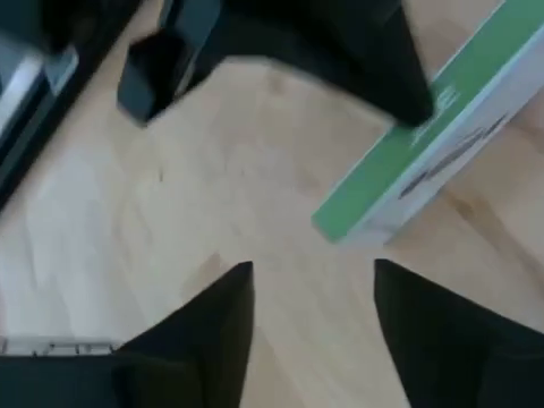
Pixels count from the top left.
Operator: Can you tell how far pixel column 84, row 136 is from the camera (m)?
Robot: Somewhere near 0.392 m.
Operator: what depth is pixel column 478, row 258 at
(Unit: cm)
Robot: 17.6 cm from the camera.
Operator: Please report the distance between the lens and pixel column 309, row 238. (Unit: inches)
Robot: Roughly 9.0 in from the viewpoint.
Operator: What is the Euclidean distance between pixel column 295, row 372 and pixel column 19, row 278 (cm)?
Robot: 36.0 cm
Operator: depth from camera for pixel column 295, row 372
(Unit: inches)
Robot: It's roughly 8.6 in from the lens.
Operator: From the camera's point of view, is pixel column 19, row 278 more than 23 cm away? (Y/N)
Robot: Y
